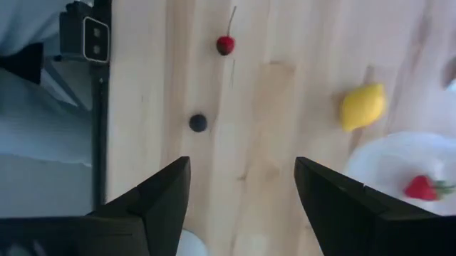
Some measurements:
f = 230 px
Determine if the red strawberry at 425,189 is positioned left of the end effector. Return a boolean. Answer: False
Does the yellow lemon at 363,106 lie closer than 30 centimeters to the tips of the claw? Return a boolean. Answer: True
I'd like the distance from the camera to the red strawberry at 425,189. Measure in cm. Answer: 28.7
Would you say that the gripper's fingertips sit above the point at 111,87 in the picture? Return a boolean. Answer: False
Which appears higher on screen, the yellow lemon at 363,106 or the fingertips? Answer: The yellow lemon at 363,106
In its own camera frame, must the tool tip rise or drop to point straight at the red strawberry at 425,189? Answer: down
